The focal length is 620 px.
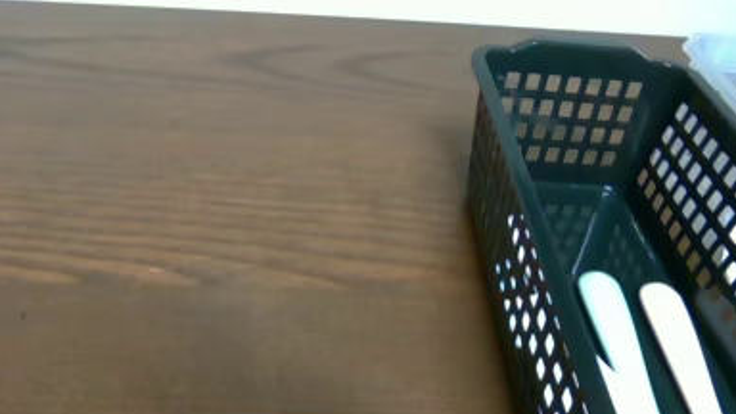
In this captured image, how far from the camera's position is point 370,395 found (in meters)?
0.271

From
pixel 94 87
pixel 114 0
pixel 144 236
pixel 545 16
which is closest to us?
pixel 144 236

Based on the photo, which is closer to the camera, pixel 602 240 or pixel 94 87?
pixel 602 240

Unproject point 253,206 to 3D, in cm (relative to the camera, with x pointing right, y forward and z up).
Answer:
(-6.7, 36.4, 0.0)

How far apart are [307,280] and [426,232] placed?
0.264ft

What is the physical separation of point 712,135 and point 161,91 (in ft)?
1.159

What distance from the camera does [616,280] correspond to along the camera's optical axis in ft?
1.114

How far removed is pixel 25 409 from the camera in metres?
0.244

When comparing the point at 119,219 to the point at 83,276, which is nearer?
the point at 83,276

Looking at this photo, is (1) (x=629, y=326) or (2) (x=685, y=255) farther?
(2) (x=685, y=255)

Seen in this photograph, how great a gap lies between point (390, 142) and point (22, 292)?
24.6 centimetres

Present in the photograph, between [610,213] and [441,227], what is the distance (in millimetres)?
107

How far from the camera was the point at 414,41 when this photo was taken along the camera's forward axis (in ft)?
1.853

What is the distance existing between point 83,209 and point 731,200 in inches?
13.27

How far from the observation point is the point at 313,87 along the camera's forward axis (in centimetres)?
48.4

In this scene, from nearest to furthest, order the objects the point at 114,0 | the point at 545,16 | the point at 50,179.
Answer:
the point at 50,179 < the point at 114,0 < the point at 545,16

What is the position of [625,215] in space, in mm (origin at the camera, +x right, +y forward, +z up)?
(156, 386, -6)

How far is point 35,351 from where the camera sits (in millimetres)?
267

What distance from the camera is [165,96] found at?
1.472 ft

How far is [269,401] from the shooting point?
26.1 cm

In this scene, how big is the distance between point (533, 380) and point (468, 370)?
50 mm

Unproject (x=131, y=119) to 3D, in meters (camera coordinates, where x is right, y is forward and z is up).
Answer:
(-0.162, 0.421, 0.059)

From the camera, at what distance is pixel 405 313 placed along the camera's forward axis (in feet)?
1.022
